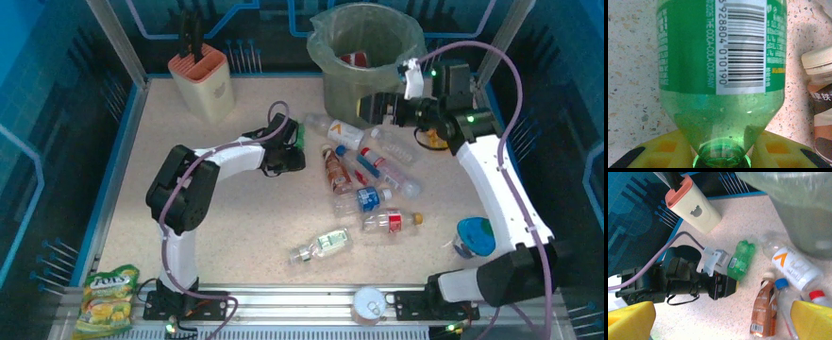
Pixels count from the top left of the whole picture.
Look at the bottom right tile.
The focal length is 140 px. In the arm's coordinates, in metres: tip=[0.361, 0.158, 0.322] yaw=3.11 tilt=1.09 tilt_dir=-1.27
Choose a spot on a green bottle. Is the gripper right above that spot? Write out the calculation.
Green bottle: at (741, 261)
Where the gripper would land: (789, 327)
Gap right in the picture ≈ -0.090 m
Gap up in the picture ≈ 0.180 m
Picture right, in the arm's axes = (cos(yaw), sin(yaw)) = (cos(3.11), sin(3.11)) = (-1.000, 0.032)
Picture up, in the arm's axes = (-sin(yaw), cos(yaw)) = (-0.032, -1.000)
Move = gap right × picture right + gap up × picture up = -0.090 × (-1.000, 0.032) + 0.180 × (-0.032, -1.000) = (0.084, -0.183) m
New position = tip + move = (0.361, 0.158) + (0.084, -0.183) = (0.445, -0.025) m
Length of the move = √(0.084² + (-0.183)²) = 0.201 m
Lined up (within 0.02 m)? 0.201 ≥ 0.02, so no
